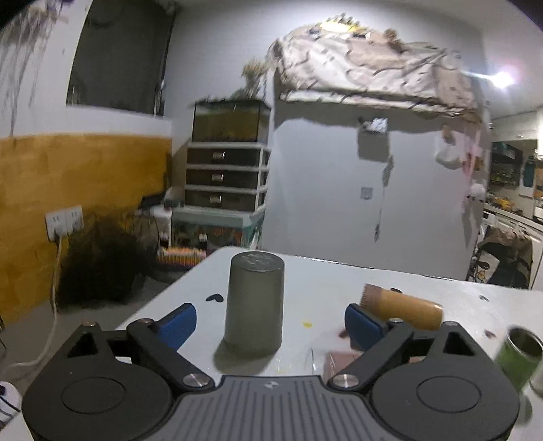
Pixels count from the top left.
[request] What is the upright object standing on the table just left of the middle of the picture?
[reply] A dark green cylinder
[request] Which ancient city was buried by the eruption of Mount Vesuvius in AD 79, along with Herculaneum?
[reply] Pompeii was buried by the eruption of Mount Vesuvius.
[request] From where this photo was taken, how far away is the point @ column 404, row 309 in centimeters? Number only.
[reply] 28.0
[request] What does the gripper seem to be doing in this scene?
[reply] Reaching toward objects on a table
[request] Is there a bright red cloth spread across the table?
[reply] No, the table's white surface has no red cloth on it.
